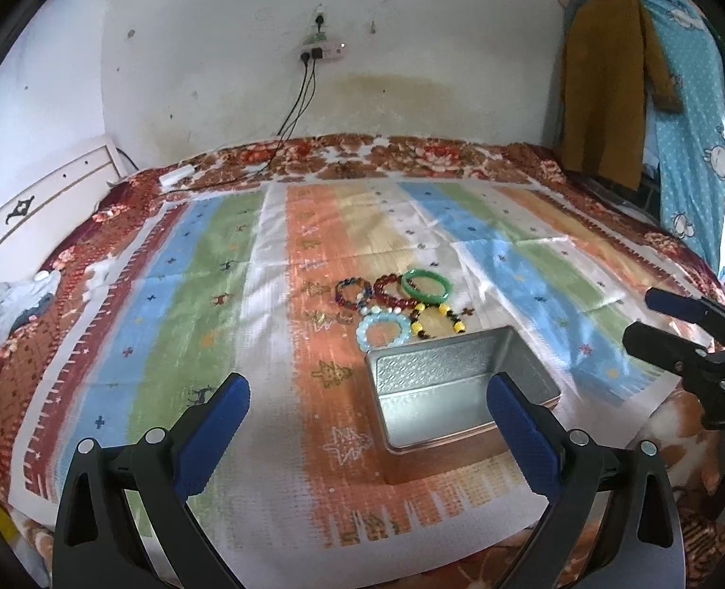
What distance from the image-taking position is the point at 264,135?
979 mm

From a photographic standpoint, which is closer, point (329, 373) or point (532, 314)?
point (329, 373)

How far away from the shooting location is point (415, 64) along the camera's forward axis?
34.87 inches

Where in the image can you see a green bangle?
[427, 285]

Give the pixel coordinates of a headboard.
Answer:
(46,195)

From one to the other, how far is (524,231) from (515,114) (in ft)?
2.991

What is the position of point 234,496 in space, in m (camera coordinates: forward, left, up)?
(0.175, 0.103, -0.161)

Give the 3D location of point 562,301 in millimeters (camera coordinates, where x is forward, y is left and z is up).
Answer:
(388, -320, -10)

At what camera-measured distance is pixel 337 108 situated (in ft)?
3.171

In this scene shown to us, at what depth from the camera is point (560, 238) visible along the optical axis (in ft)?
1.884

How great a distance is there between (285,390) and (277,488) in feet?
0.332

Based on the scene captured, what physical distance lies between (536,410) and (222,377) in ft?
0.946

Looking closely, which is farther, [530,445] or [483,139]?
[483,139]

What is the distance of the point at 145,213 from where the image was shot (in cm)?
65.8

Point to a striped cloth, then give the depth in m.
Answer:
(197,291), 0.392 m

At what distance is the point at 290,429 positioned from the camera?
233 millimetres

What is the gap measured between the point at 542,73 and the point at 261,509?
5.691ft

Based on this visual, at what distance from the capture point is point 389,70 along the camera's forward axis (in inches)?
35.21

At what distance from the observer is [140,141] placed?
2.770ft

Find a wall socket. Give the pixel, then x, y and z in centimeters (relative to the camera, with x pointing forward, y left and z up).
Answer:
(315, 53), at (76.2, 17.1, 85.2)
